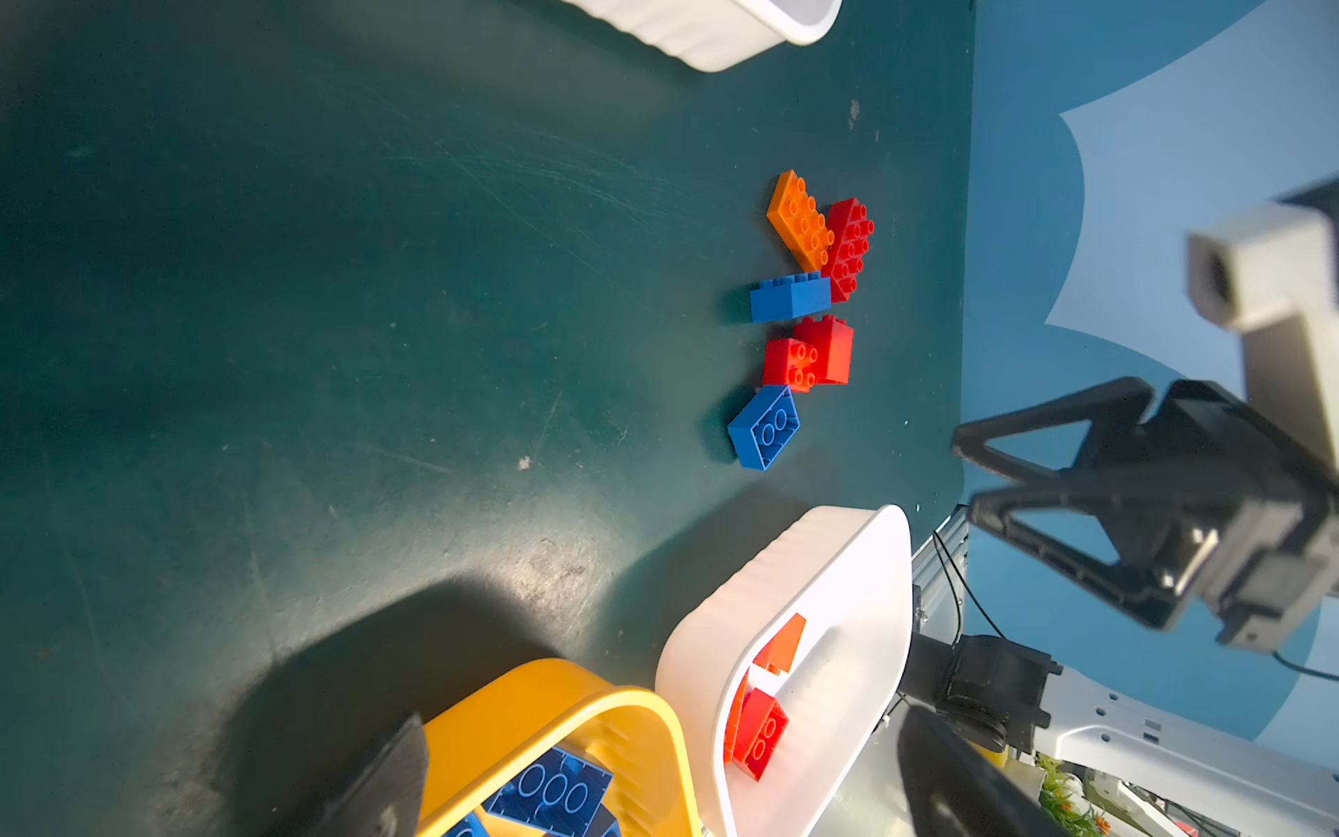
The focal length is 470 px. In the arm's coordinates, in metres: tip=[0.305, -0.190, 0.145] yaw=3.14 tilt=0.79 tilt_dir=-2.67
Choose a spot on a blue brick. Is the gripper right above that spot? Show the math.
Blue brick: pixel (764, 425)
Going straight down, the gripper lands at: (437, 553)
Offset right in the picture ~ 0.196 m
Offset up in the picture ~ 0.039 m
Picture right, in the arm's axes = (cos(yaw), sin(yaw)) = (cos(3.14), sin(3.14)) = (-1.000, 0.002)
Picture up, in the arm's axes = (-sin(yaw), cos(yaw)) = (-0.002, -1.000)
Move = offset right * picture right + offset up * picture up = 0.196 * (-1.000, 0.002) + 0.039 * (-0.002, -1.000) = (-0.196, -0.039) m
Target = tip + move = (0.305, -0.190) + (-0.196, -0.039) = (0.109, -0.229) m
Distance to move = sqrt((-0.196)**2 + (-0.039)**2) = 0.200 m
Lined up (within 0.02 m)? 0.200 >= 0.02, so no
